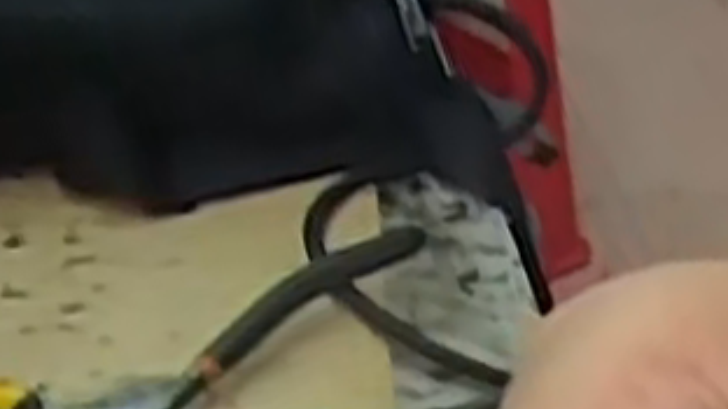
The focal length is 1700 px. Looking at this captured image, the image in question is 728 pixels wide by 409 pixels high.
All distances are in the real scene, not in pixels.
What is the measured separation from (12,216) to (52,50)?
0.055 meters

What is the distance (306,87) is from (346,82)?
0.013 meters

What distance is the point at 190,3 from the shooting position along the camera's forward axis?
0.523 meters

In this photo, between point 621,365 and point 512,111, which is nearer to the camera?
point 621,365

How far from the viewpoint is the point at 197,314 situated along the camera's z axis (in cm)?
50.2

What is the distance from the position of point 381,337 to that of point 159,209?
9.6cm

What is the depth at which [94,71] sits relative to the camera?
20.82 inches

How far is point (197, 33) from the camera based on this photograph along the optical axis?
0.526 meters

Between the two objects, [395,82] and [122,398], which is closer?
[122,398]

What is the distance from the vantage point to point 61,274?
514 millimetres

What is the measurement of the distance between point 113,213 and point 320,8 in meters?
0.092

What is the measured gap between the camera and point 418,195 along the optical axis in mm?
534

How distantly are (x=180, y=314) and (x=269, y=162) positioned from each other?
0.252 ft

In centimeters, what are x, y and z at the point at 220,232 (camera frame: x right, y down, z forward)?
(-4.5, 0.9, 53.4)

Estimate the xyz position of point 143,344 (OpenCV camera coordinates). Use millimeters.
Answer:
(-63, 40, 483)

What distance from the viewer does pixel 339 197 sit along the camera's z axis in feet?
1.724

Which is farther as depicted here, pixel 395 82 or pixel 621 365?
pixel 395 82

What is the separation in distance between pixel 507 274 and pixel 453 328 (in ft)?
0.090

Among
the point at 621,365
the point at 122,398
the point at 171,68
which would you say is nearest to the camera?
the point at 621,365

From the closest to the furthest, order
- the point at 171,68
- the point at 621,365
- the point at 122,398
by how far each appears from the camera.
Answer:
the point at 621,365
the point at 122,398
the point at 171,68

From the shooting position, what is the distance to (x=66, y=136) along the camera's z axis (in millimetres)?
540

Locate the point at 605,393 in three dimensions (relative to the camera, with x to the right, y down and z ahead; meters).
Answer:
(0.022, 0.017, 0.151)

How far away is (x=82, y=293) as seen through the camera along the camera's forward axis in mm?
505
